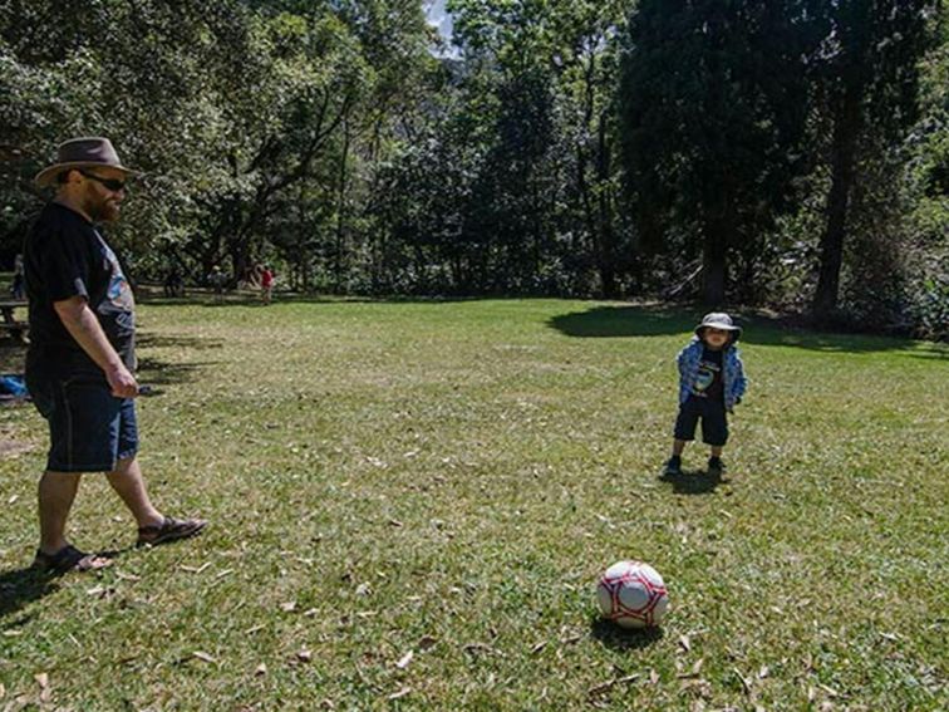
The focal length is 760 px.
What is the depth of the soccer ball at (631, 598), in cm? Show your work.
Endpoints: (594, 593), (668, 593)
True size ≈ 32.0 cm
Apparent size = 668 - 594 = 74 px
Distance = focal length × true size / apparent size = 760 × 32.0 / 74 = 328.6 cm
